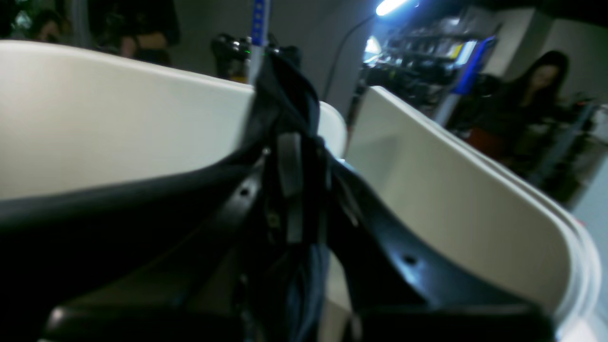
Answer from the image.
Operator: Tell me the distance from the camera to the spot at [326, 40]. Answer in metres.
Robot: 1.33
